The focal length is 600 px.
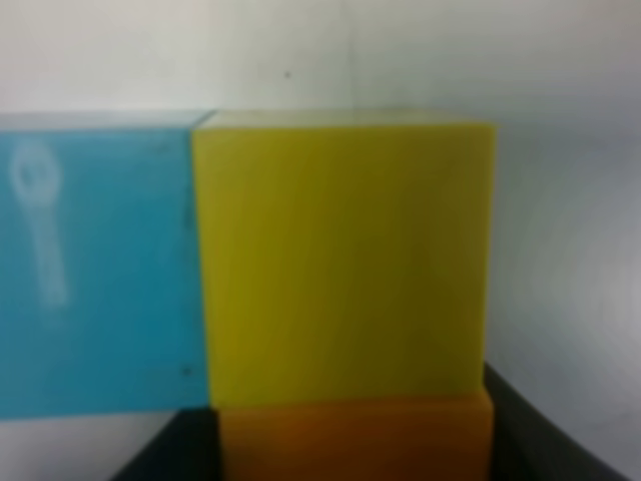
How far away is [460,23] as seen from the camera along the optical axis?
0.381 ft

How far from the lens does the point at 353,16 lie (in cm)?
11.3

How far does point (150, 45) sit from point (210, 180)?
0.04 metres

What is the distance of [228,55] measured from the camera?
0.367 ft

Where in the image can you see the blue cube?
(95, 272)

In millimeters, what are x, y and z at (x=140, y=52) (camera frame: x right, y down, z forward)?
(-32, -35, 110)

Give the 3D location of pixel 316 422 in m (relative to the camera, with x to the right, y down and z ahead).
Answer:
(0.000, 0.026, 0.087)

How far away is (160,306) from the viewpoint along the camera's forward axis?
8.7 cm

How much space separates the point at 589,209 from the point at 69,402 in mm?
106

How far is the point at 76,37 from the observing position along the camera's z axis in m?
0.11

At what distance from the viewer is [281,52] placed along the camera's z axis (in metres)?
0.11

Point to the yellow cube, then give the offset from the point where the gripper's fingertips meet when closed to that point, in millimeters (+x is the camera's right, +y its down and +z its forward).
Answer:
[341,261], offset (-2, -28, -37)

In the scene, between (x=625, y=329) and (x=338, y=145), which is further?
(x=625, y=329)

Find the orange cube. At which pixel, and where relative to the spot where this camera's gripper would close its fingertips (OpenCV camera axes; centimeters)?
[356,436], offset (0.1, -0.3, -3.2)

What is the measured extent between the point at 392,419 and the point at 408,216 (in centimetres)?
3.0

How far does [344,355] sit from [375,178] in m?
0.03

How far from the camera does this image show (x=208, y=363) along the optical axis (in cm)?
8.7

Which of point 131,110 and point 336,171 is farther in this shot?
point 131,110

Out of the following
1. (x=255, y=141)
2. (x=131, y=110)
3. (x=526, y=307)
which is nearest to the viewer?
(x=255, y=141)

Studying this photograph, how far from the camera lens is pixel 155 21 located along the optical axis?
10.9cm
